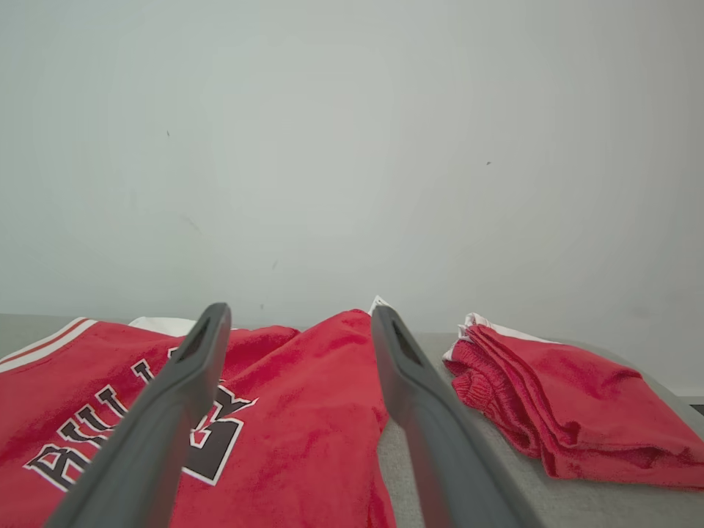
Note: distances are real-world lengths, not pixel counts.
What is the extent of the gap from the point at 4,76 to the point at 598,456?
944mm

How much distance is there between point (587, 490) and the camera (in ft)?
0.835

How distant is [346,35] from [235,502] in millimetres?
623

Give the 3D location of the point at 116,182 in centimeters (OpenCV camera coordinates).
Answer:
(-43.5, -15.1, 61.0)

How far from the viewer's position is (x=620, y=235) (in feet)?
2.293

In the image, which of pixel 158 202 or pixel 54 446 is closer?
pixel 54 446

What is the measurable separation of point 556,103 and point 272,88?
0.463 m

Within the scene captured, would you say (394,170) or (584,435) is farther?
(394,170)

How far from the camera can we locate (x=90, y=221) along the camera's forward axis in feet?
2.066

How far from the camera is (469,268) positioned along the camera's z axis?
706 millimetres

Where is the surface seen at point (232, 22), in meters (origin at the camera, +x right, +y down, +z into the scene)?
(-0.189, -0.387, 0.547)

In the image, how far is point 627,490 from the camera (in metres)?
0.258

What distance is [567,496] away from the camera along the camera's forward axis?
0.249 metres

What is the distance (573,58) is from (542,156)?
0.154 m

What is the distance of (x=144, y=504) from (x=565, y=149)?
2.435ft

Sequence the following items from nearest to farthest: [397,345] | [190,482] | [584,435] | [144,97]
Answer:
[397,345]
[190,482]
[584,435]
[144,97]

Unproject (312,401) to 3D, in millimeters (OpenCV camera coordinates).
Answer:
(-29, 102, 264)

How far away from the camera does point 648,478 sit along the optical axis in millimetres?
254

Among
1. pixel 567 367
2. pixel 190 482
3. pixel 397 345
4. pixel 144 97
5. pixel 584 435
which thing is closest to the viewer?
pixel 397 345

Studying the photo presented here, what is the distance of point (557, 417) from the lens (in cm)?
26.0

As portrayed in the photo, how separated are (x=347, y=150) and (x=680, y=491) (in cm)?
55.4

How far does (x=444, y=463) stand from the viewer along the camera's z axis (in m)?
0.064

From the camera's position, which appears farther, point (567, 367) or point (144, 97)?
point (144, 97)
